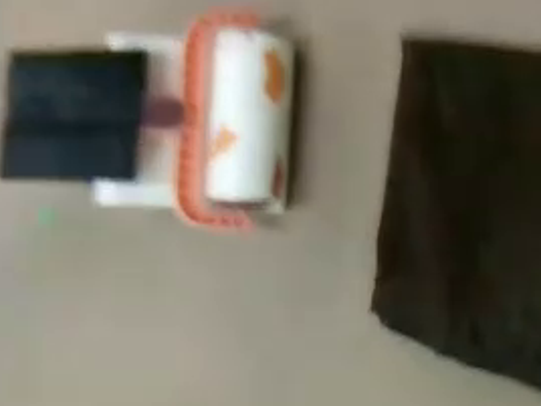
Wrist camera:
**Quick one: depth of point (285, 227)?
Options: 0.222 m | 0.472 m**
0.472 m

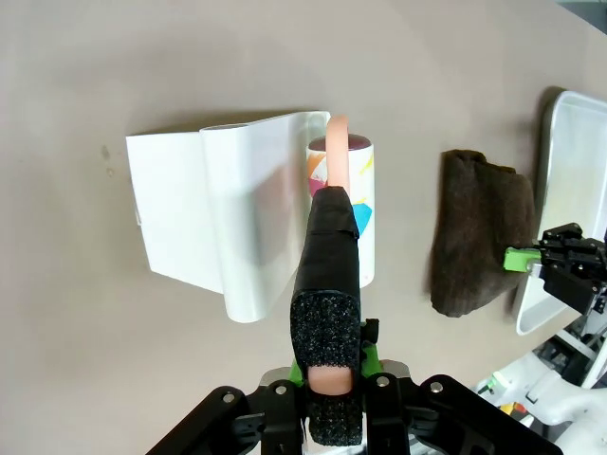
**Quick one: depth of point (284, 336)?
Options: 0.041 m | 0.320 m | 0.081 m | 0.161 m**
0.320 m

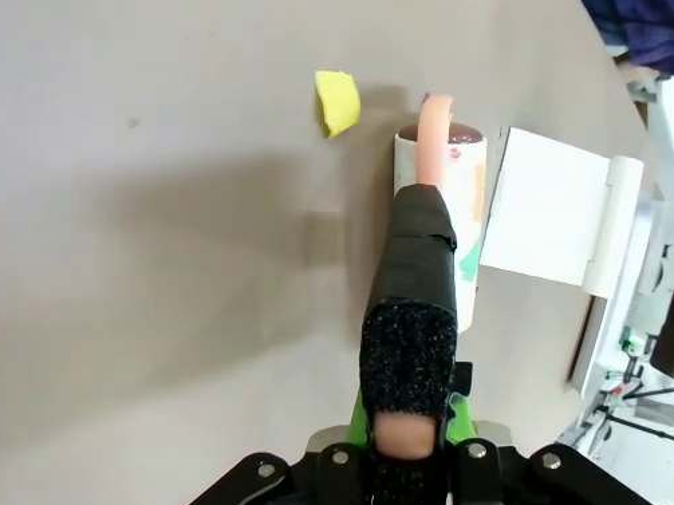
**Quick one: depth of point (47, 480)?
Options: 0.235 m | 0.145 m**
0.145 m

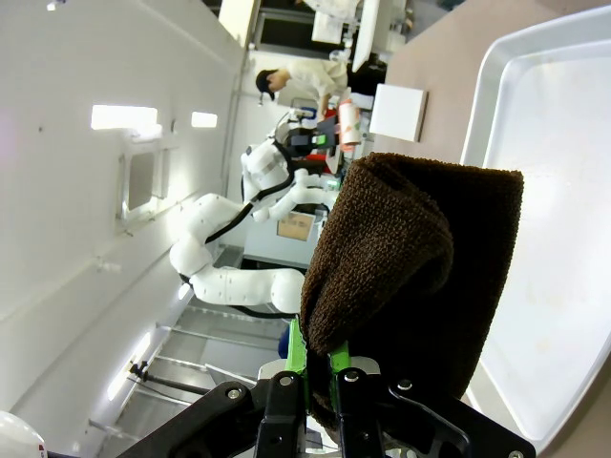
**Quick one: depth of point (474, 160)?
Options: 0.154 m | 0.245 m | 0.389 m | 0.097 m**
0.389 m

